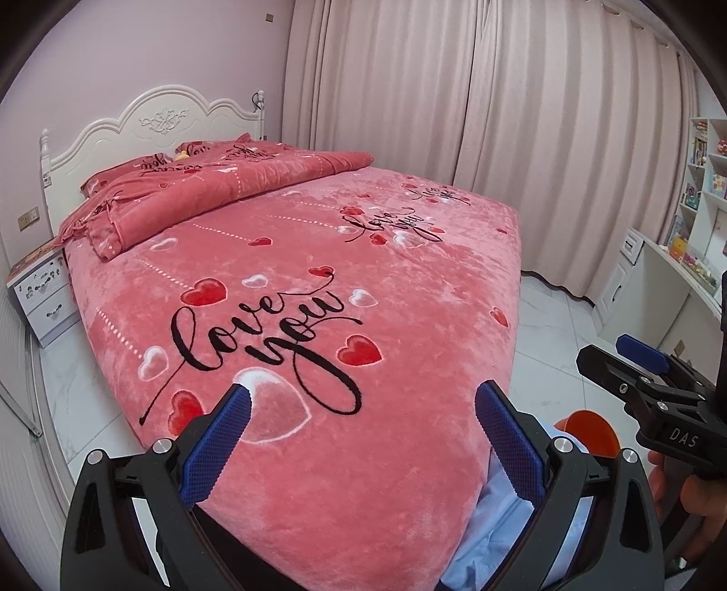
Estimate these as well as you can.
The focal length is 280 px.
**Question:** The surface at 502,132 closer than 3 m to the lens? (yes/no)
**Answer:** Yes

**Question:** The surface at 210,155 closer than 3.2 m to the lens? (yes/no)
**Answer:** Yes

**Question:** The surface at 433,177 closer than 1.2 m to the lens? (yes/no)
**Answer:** No

